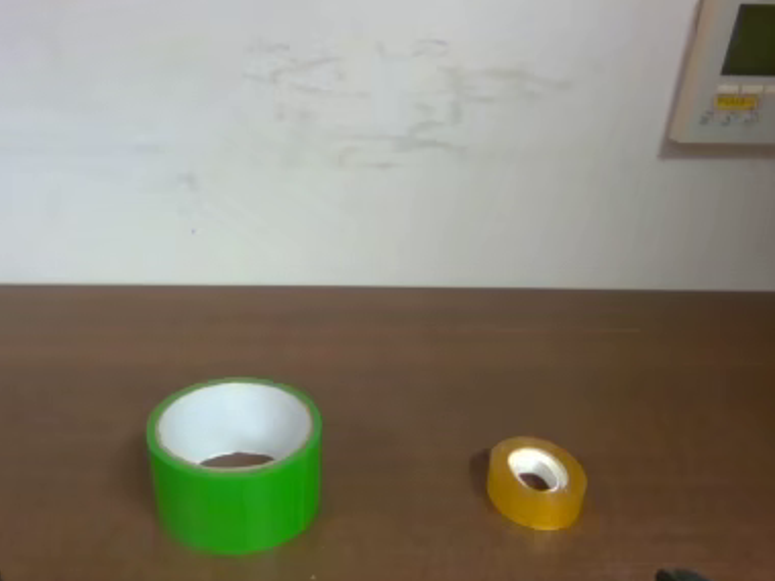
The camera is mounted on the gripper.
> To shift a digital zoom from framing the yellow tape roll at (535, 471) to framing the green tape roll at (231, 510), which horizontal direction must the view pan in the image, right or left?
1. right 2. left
2
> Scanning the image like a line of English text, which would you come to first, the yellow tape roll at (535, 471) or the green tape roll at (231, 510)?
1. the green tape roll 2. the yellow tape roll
1
